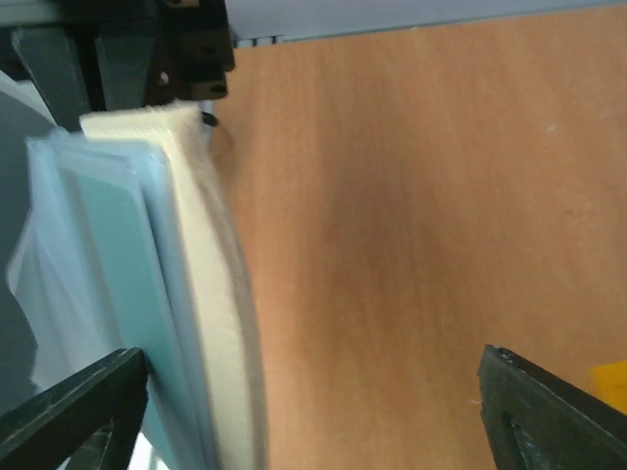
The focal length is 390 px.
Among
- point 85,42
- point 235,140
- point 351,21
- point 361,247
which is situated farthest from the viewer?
point 351,21

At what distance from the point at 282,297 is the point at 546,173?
0.300 metres

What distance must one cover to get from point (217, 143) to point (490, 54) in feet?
1.199

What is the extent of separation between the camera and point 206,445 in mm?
82

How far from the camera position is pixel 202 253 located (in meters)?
0.075

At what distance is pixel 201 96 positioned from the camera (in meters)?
0.200

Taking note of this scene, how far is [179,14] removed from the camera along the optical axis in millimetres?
158

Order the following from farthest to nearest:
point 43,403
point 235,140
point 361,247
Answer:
point 235,140 → point 361,247 → point 43,403

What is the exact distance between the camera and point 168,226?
7.3 centimetres

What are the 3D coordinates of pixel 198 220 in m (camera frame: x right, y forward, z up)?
(-0.022, 0.074, 0.003)

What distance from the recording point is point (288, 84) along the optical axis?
506 mm

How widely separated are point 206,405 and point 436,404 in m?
0.282

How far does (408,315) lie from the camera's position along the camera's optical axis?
349 millimetres

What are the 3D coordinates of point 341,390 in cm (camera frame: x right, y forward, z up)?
(2.3, 32.5, -12.9)

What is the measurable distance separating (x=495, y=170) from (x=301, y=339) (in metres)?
0.268

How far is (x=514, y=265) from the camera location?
1.188 ft

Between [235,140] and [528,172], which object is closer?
[528,172]

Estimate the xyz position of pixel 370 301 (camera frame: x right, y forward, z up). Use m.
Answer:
(0.052, 0.359, -0.061)

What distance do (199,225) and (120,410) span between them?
0.041m

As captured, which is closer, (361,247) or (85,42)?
(85,42)

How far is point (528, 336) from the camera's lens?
0.331 metres

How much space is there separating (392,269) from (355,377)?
0.104 m

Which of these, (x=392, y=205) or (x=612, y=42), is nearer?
(x=392, y=205)
